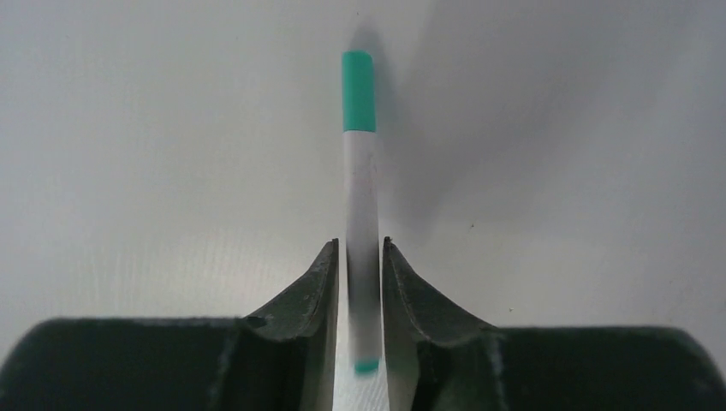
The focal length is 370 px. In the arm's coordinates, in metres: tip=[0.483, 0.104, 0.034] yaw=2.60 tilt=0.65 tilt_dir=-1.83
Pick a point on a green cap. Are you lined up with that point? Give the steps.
Green cap: at (359, 96)
Going straight down, the gripper lands at: (362, 247)
Gap right in the image ≈ -0.004 m
Gap up in the image ≈ 0.058 m
Image right, in the arm's axes = (cos(yaw), sin(yaw)) = (cos(2.60), sin(2.60)) = (-0.857, 0.516)
Image up, in the arm's axes = (-sin(yaw), cos(yaw)) = (-0.516, -0.857)
Move = gap right × image right + gap up × image up = -0.004 × (-0.857, 0.516) + 0.058 × (-0.516, -0.857) = (-0.027, -0.052) m
Target = tip + move = (0.483, 0.104) + (-0.027, -0.052) = (0.456, 0.052) m
Length of the move = √((-0.027)² + (-0.052)²) = 0.059 m
Lined up (within 0.02 m)? 0.059 ≥ 0.02, so no
